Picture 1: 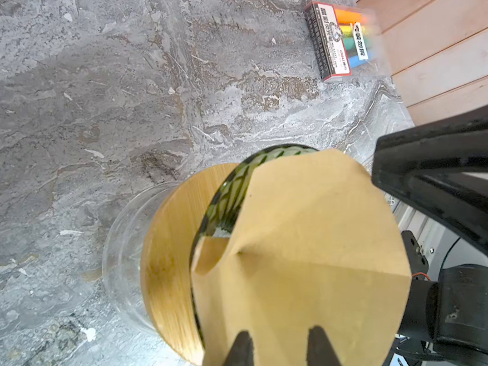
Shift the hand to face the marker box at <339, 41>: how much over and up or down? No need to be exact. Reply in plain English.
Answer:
In the plane at right angles to the fingers, the tool must move to align with the marker box at <339, 41> by 83 mm to the right and 50 mm up.
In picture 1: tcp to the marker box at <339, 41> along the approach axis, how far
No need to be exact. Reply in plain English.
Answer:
Ignoring sideways offset, the marker box at <339, 41> is ahead of the fingertips along the tool axis by 366 mm.
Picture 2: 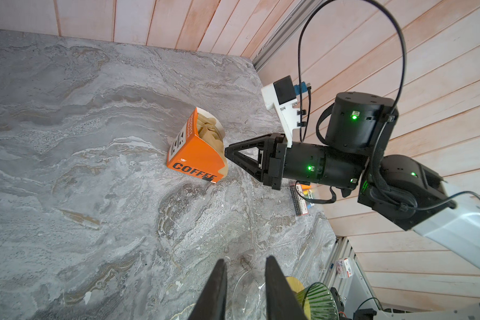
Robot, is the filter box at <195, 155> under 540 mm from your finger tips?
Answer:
Yes
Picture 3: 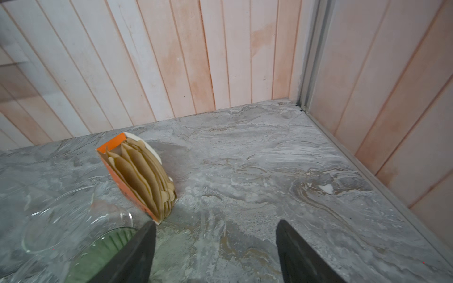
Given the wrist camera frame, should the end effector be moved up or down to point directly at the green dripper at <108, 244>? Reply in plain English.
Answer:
For pointing at the green dripper at <108, 244>, the required shift in the wrist image is down.
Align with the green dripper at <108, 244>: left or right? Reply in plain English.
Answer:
With respect to the fingers, the green dripper at <108, 244> is located on the left.
